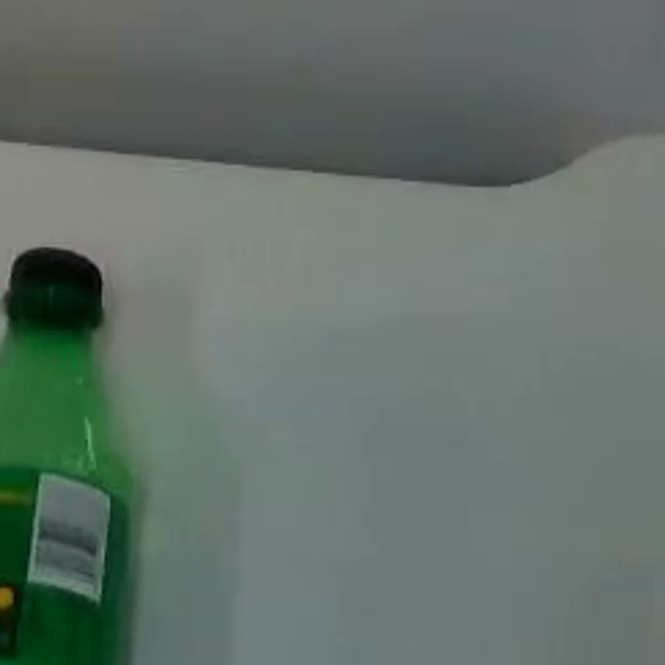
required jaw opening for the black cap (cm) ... 2.7
